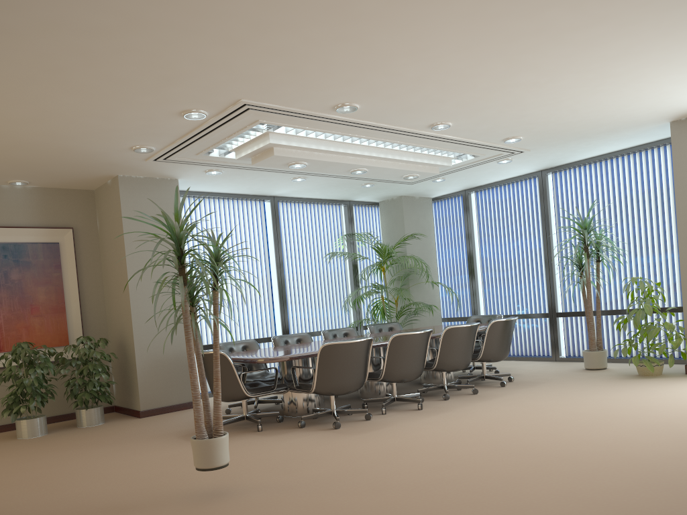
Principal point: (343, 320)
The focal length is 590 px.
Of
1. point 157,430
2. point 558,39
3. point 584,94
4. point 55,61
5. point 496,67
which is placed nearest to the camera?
point 55,61

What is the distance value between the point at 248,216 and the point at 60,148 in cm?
359

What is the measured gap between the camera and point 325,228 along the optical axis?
34.1 feet

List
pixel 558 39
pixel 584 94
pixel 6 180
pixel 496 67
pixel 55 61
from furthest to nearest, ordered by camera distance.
pixel 6 180
pixel 584 94
pixel 496 67
pixel 558 39
pixel 55 61

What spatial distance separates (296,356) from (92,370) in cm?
272

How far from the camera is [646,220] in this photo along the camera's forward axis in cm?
834

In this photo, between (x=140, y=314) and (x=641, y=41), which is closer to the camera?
(x=641, y=41)

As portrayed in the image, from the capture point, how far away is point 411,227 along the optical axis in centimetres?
1066

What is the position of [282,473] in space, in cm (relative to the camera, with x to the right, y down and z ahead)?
(-45, 113, 438)

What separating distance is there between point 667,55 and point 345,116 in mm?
2833

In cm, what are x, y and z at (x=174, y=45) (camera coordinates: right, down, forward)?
(-114, -185, 398)

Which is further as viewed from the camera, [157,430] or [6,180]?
[6,180]

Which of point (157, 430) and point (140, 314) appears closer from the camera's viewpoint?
point (157, 430)

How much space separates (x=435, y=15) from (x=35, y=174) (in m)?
5.24

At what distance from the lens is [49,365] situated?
6.70 m

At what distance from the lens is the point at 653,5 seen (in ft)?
13.1

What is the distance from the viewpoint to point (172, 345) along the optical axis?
7.70 meters

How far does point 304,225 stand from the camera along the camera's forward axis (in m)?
10.1

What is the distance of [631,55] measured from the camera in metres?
4.88

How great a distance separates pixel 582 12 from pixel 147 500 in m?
4.42

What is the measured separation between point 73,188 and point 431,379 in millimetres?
5414

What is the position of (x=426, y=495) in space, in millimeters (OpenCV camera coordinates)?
(506, 1069, 3615)

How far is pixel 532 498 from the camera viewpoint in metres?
3.40
